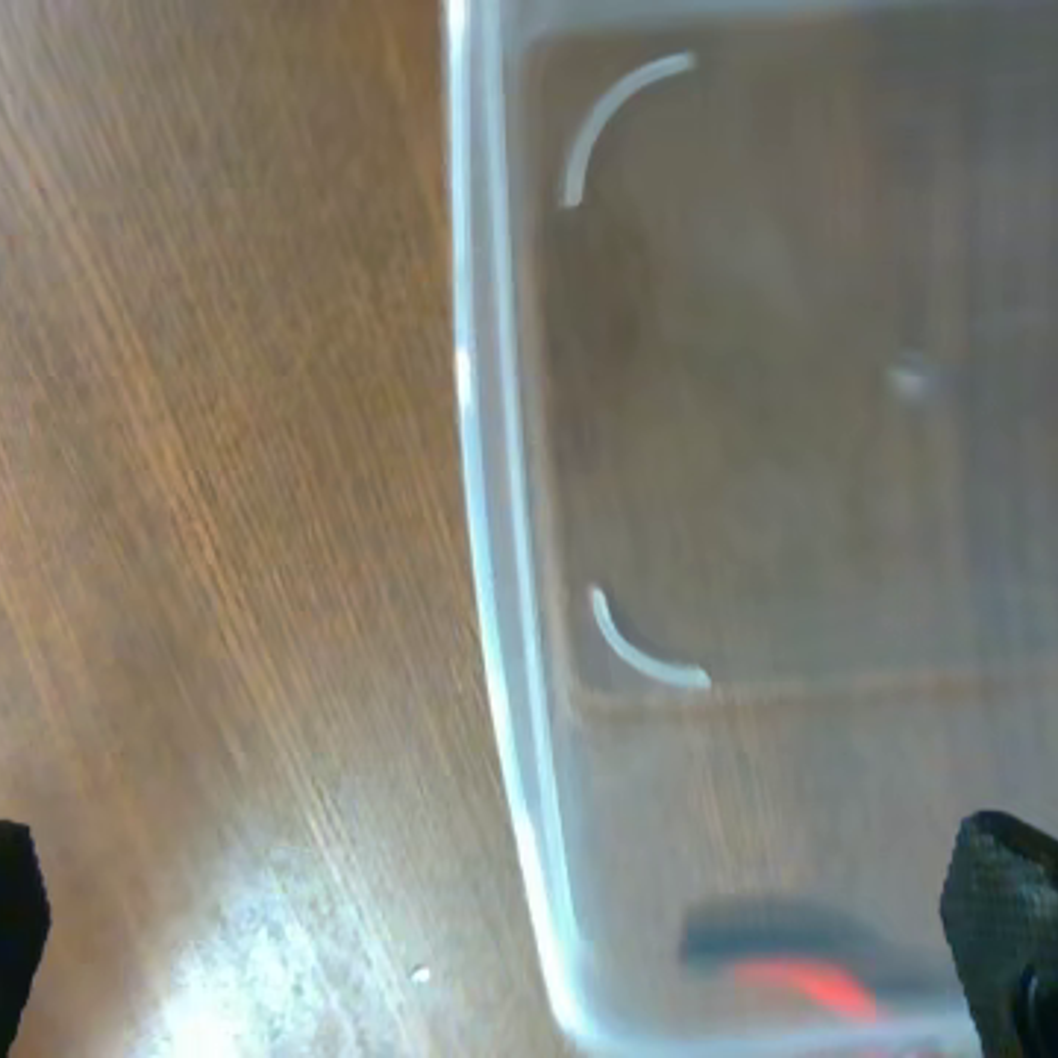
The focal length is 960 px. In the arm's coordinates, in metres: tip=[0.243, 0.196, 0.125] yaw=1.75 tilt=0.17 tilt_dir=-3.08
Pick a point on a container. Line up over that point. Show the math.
Container: pixel (947, 280)
Where the gripper would land: (488, 506)
Gap right in the image ≈ 0.103 m
Gap up in the image ≈ 0.053 m
Image right, in the arm's axes = (cos(yaw), sin(yaw)) = (cos(1.75), sin(1.75)) = (-0.178, 0.984)
Image up, in the arm's axes = (-sin(yaw), cos(yaw)) = (-0.984, -0.178)
Move = gap right × image right + gap up × image up = 0.103 × (-0.178, 0.984) + 0.053 × (-0.984, -0.178) = (-0.070, 0.092) m
Target = tip + move = (0.243, 0.196) + (-0.070, 0.092) = (0.173, 0.288) m
Length of the move = √((-0.070)² + 0.092²) = 0.116 m
Lined up before the move (within 0.02 m)? 0.116 ≥ 0.02, so no
